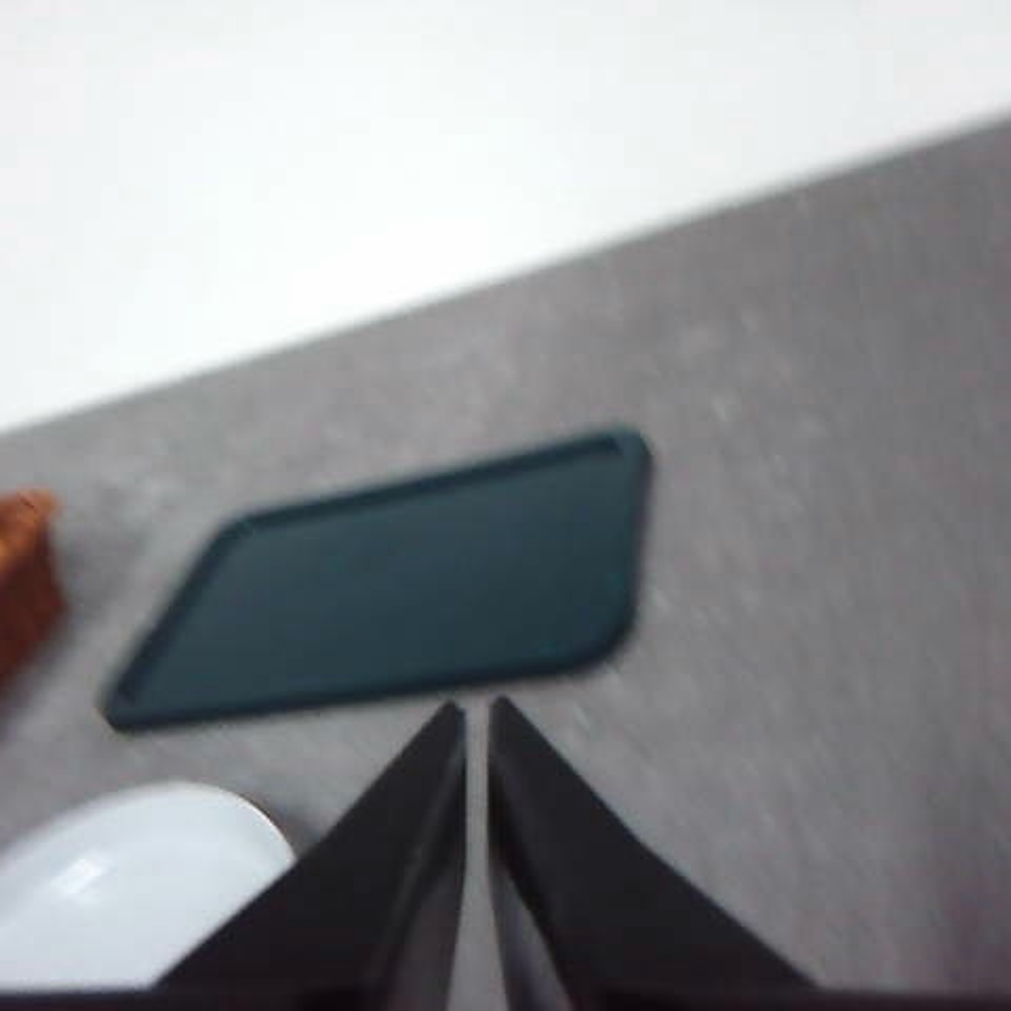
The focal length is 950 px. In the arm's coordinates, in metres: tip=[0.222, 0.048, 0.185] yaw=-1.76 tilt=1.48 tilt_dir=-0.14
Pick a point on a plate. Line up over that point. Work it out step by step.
Plate: at (110, 889)
Spot straight below the gripper: below the picture
Offset right in the picture ≈ -0.211 m
Offset up in the picture ≈ 0.157 m
Picture right, in the arm's axes = (cos(yaw), sin(yaw)) = (cos(-1.76), sin(-1.76)) = (-0.188, -0.982)
Picture up, in the arm's axes = (-sin(yaw), cos(yaw)) = (0.982, -0.188)
Move = offset right × picture right + offset up × picture up = -0.211 × (-0.188, -0.982) + 0.157 × (0.982, -0.188) = (0.194, 0.178) m
New position = tip + move = (0.222, 0.048) + (0.194, 0.178) = (0.416, 0.226) m
Distance to move = √(0.194² + 0.178²) = 0.263 m
Already lined up (within 0.02 m)? 0.263 ≥ 0.02, so no
